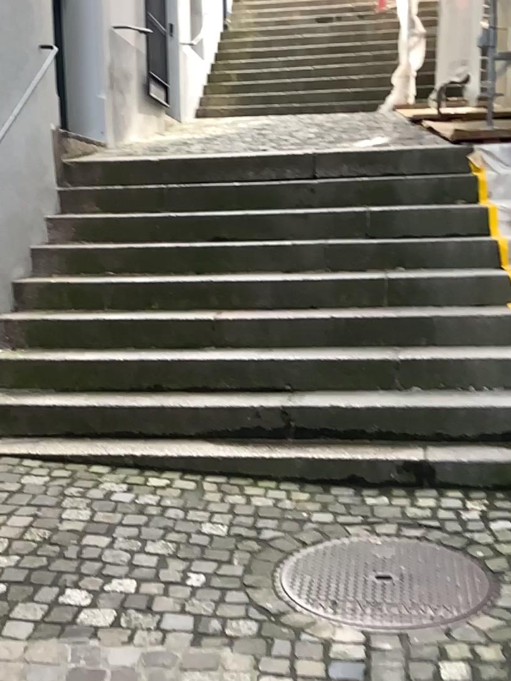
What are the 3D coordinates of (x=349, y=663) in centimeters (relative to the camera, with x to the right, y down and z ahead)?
(26, 90, 275)

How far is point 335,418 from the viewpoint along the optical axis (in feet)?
14.7

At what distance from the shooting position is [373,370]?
4.77 metres

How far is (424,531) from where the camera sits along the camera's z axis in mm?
3680

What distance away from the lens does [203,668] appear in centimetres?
272

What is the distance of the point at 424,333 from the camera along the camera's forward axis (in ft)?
16.3

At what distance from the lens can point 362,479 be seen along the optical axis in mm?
4142

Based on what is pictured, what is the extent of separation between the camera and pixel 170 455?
4225 mm

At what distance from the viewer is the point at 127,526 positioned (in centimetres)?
362

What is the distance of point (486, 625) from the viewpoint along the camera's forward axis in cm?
295

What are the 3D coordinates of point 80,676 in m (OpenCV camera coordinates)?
(-0.47, 0.91, 2.65)
